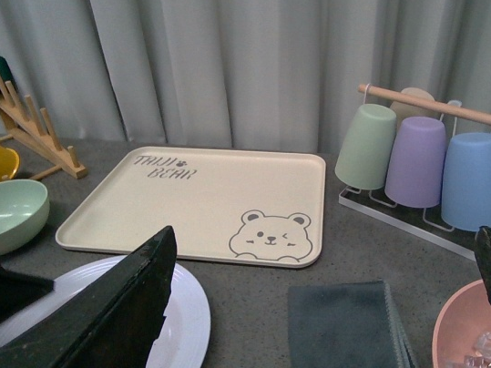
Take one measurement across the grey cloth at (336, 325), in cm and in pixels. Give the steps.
True size ≈ 11.9 cm
Edge pixels: (288, 327), (401, 324)
Apparent size = √((401 - 288)² + (327 - 324)²) = 113 px
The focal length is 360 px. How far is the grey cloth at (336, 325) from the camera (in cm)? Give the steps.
Depth = focal length × true size / apparent size = 360 × 11.9 / 113 = 37.9 cm
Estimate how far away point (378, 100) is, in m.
0.559
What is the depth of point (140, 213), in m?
0.565
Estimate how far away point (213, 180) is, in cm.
63.9
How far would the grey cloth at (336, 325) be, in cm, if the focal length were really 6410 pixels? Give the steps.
Depth = focal length × true size / apparent size = 6410 × 11.9 / 113 = 675.0 cm
